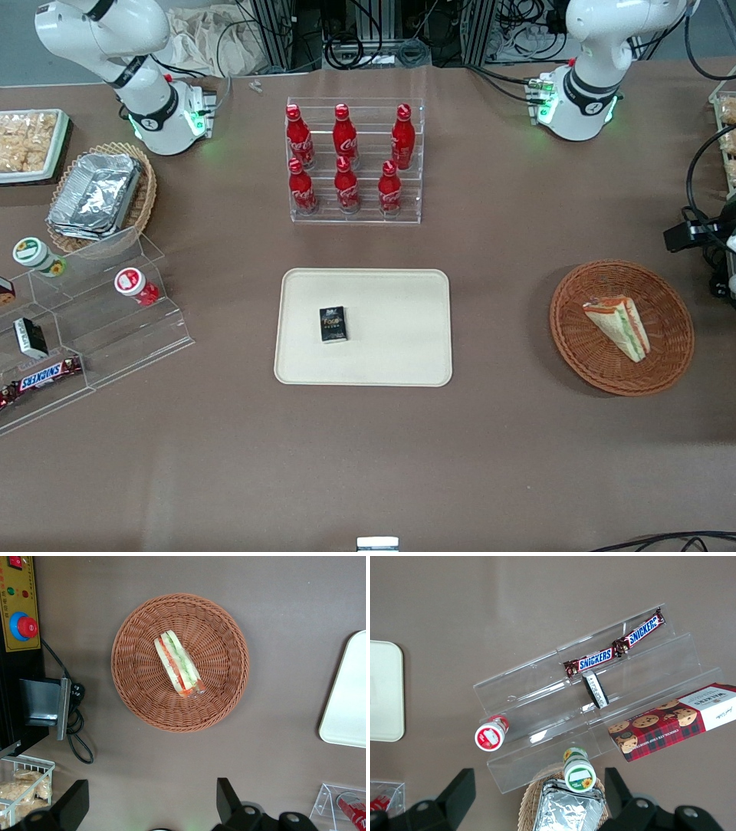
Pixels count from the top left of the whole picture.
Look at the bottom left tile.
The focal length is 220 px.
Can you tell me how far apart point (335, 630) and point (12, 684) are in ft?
2.265

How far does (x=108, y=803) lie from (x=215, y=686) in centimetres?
47.6

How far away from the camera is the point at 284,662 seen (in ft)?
1.639

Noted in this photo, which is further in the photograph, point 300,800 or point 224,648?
point 300,800

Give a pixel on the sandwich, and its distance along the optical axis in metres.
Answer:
[180,665], 0.420 metres

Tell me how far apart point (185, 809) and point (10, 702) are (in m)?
0.516

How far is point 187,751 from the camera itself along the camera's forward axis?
1.920 ft

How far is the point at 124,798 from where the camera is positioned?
0.649m

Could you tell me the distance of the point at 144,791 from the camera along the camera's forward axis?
635mm

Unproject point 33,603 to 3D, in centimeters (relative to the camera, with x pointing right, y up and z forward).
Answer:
(-33.1, 20.2, 48.4)

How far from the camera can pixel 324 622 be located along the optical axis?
18.44 inches

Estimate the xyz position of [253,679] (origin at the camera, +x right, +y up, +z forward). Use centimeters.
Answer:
(16.1, 3.9, 51.6)

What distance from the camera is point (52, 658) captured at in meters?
0.543

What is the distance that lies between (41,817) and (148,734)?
1.582ft

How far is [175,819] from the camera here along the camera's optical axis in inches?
25.80

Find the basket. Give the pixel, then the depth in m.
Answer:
[231,679], 0.491 m

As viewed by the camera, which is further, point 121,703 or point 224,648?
point 121,703

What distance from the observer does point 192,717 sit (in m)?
0.518

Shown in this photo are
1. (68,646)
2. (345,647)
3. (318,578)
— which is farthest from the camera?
(68,646)
